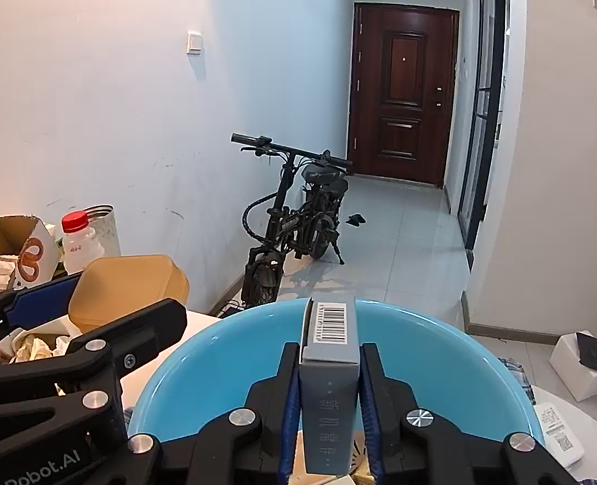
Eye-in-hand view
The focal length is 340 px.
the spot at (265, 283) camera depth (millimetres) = 1333
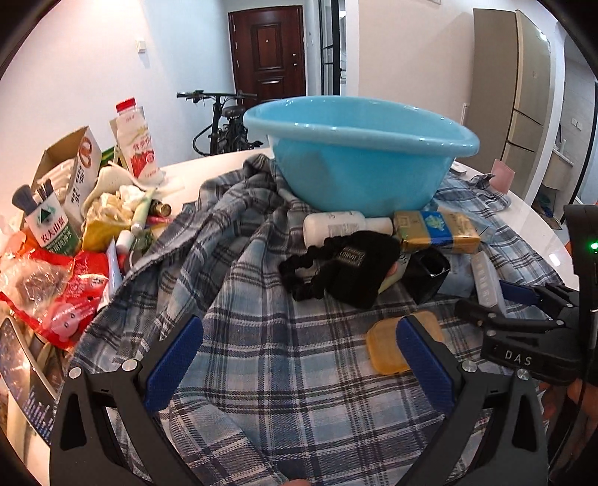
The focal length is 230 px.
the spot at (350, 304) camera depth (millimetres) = 171
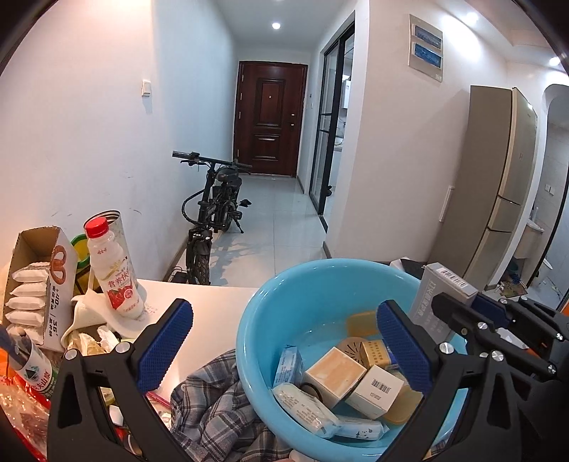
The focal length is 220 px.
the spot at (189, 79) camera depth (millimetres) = 1264
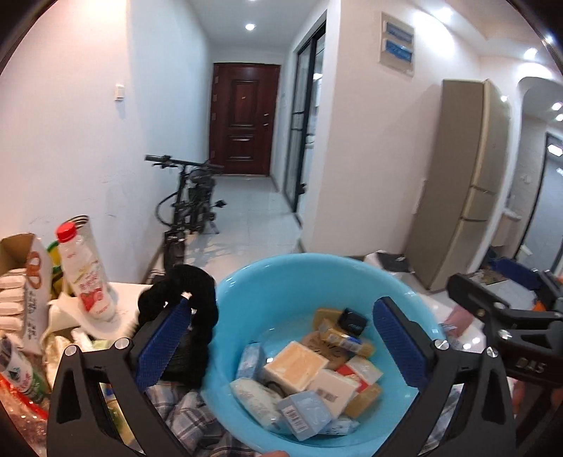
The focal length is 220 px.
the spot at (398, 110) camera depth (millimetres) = 1187
